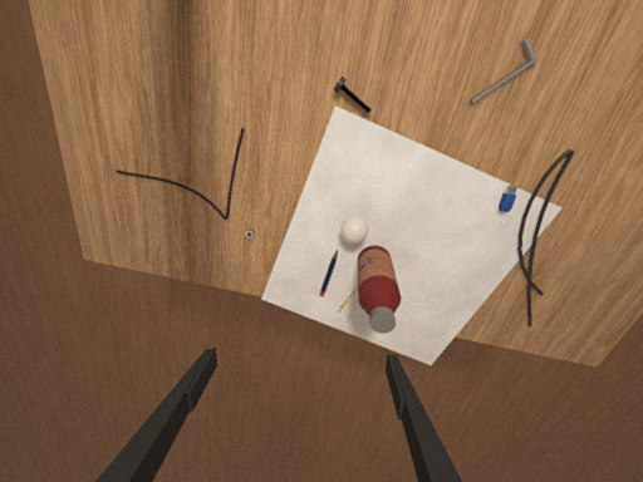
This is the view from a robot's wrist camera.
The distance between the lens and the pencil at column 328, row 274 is 48.7 cm.
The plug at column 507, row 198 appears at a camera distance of 40.4 cm.
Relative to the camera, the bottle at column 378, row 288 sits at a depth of 36.0 cm.
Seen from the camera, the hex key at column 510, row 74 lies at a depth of 34.5 cm.
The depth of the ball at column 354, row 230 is 41.4 cm.
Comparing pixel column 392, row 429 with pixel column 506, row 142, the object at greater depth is pixel column 392, row 429.
